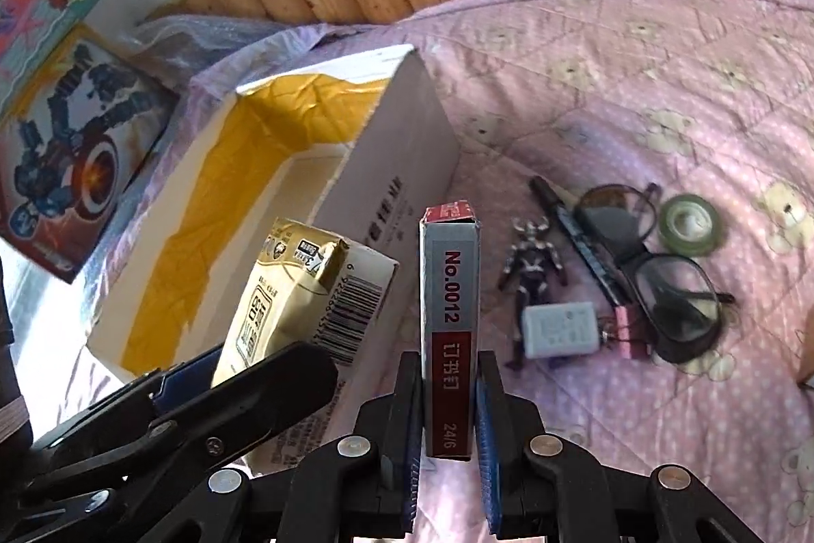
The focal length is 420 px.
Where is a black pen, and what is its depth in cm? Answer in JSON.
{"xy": [577, 239], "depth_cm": 28.6}
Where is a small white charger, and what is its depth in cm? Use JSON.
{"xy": [560, 328], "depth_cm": 24.1}
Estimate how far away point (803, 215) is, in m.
0.23
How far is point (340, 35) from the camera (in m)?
0.64
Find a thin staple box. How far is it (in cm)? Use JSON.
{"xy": [449, 328], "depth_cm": 10.4}
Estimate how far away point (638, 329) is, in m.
0.23
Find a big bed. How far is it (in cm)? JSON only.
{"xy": [754, 89], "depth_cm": 30.6}
